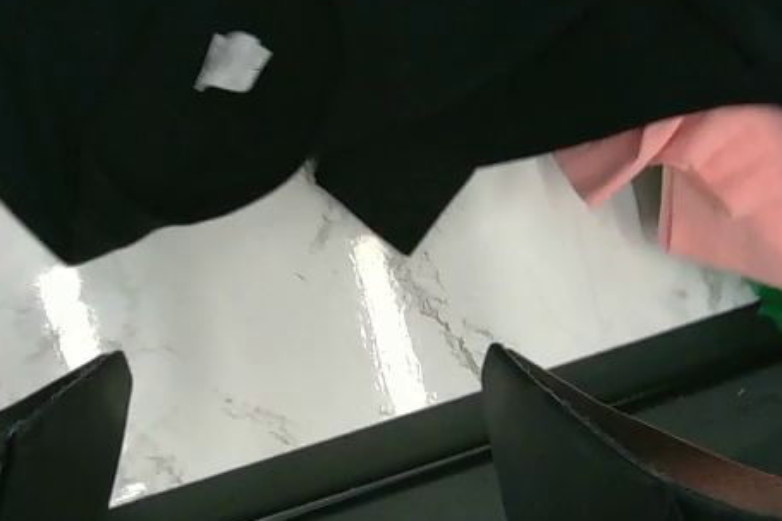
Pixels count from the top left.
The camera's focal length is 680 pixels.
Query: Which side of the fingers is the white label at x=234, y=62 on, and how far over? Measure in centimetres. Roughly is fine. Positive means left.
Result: 3
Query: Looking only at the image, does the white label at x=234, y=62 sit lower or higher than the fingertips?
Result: higher
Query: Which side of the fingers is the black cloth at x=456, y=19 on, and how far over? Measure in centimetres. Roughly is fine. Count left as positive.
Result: -7
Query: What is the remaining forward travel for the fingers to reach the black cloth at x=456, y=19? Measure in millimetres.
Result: 211
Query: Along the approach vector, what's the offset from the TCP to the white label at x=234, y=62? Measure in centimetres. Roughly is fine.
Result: 20
